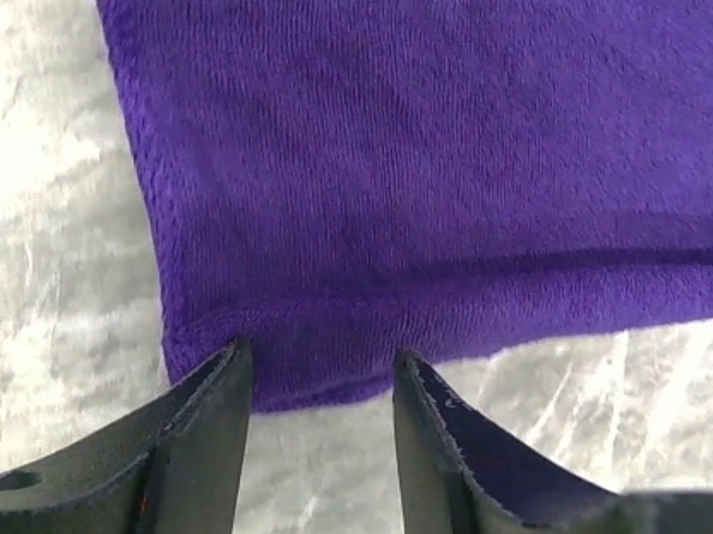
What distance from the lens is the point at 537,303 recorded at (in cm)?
19.5

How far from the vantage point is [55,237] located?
0.15 metres

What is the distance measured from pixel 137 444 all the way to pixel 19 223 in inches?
3.10

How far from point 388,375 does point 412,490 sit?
0.09m

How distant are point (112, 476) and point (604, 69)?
0.16 meters

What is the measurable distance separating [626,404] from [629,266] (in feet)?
0.19

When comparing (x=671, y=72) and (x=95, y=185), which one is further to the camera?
(x=671, y=72)

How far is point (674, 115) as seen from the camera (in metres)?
0.20

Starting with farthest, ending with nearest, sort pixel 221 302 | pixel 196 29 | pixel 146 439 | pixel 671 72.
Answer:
pixel 671 72 → pixel 221 302 → pixel 196 29 → pixel 146 439

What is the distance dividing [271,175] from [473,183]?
0.06 meters

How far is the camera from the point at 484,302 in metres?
0.19

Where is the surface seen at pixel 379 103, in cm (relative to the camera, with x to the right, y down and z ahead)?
(0.6, -4.0, 16.4)

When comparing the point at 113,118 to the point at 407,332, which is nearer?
the point at 113,118

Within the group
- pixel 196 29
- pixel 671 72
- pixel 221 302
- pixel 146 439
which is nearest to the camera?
pixel 146 439

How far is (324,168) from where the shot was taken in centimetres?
16.5

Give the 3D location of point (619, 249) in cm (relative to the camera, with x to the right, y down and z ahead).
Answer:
(7.9, -0.5, 20.4)

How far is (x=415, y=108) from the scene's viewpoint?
0.17m

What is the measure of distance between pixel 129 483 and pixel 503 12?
0.14 m

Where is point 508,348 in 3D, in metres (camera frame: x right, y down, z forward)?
(0.046, 0.025, 0.204)

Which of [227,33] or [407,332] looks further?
[407,332]

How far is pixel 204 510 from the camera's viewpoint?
102mm

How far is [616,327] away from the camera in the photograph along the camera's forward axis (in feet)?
0.70

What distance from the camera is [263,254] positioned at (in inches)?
6.46
